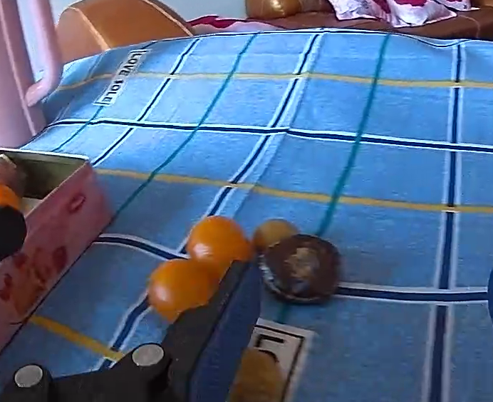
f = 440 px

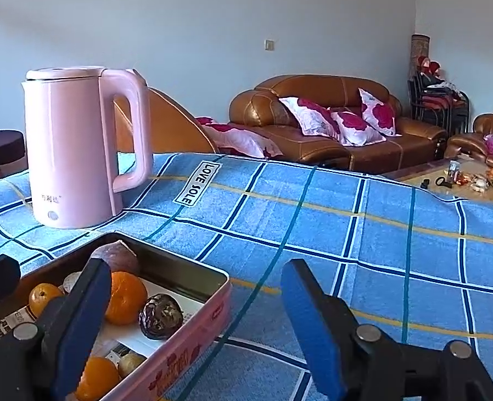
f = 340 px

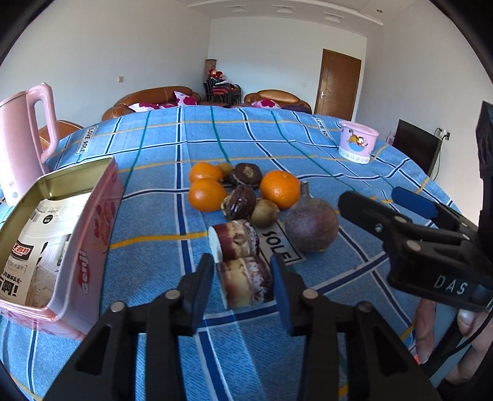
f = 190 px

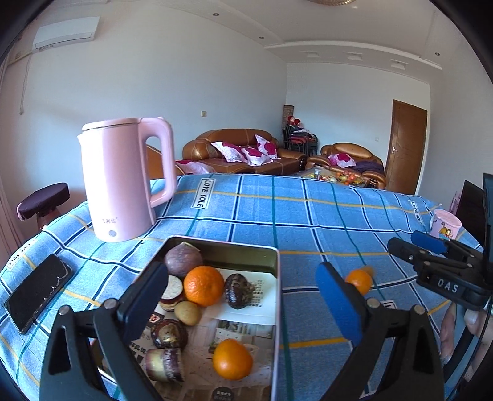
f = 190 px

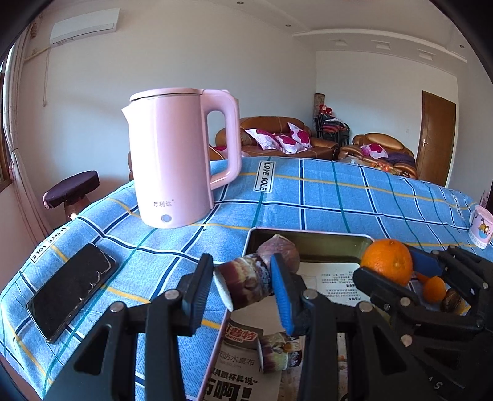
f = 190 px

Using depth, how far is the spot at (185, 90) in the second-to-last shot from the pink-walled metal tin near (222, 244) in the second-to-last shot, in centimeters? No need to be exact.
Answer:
Straight-line distance, the spot at (185, 90) in the second-to-last shot to the pink-walled metal tin near (222, 244) in the second-to-last shot: 264 cm.
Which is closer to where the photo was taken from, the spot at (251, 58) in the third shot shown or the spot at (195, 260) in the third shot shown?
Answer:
Between the spot at (251, 58) in the third shot shown and the spot at (195, 260) in the third shot shown, the one more in the foreground is the spot at (195, 260) in the third shot shown.
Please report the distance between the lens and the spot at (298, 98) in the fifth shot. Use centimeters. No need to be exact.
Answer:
From the lens, the spot at (298, 98) in the fifth shot is about 325 cm away.
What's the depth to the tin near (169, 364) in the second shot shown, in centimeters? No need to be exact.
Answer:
From the look of it, the tin near (169, 364) in the second shot shown is 21 cm from the camera.
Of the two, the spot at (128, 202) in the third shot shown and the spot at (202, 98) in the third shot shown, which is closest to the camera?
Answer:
The spot at (128, 202) in the third shot shown and the spot at (202, 98) in the third shot shown differ in depth, and the closer of them is the spot at (128, 202) in the third shot shown.
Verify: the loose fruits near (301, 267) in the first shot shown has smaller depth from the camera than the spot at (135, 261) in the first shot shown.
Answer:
yes
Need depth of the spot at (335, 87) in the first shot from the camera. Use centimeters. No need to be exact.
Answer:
The distance from the camera to the spot at (335, 87) in the first shot is 39 cm.
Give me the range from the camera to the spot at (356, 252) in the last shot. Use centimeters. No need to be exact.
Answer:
Looking through the camera, the spot at (356, 252) in the last shot is about 20 cm away.
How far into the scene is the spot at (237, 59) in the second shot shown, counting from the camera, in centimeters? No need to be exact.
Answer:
From the lens, the spot at (237, 59) in the second shot shown is about 256 cm away.
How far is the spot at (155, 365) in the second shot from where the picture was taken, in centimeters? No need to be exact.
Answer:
Measured from the camera, the spot at (155, 365) in the second shot is 19 cm away.
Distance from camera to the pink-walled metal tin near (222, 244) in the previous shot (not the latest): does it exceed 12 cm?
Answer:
yes
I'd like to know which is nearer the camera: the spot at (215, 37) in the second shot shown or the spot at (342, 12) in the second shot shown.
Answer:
Comparing how far the spot at (215, 37) in the second shot shown and the spot at (342, 12) in the second shot shown are from the camera, the nearer is the spot at (215, 37) in the second shot shown.
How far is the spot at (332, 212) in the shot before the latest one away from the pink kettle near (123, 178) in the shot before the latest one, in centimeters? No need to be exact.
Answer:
The vector from the spot at (332, 212) in the shot before the latest one to the pink kettle near (123, 178) in the shot before the latest one has a length of 42 cm.
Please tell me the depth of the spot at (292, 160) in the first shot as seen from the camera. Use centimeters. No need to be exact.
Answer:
The spot at (292, 160) in the first shot sits 34 cm from the camera.
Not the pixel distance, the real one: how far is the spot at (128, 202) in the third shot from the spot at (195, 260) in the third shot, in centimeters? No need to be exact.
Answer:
The distance separating the spot at (128, 202) in the third shot and the spot at (195, 260) in the third shot is roughly 12 cm.
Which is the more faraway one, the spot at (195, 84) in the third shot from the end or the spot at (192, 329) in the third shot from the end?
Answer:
Ranking the spot at (195, 84) in the third shot from the end and the spot at (192, 329) in the third shot from the end by depth, the farther comes out as the spot at (195, 84) in the third shot from the end.
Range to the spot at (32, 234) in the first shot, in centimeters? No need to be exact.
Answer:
Seen from the camera, the spot at (32, 234) in the first shot lies at a depth of 25 cm.
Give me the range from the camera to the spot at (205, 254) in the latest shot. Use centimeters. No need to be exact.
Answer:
The distance between the lens and the spot at (205, 254) in the latest shot is 11 cm.
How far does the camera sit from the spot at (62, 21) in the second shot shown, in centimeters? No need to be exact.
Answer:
The camera's distance to the spot at (62, 21) in the second shot shown comes out to 174 cm.
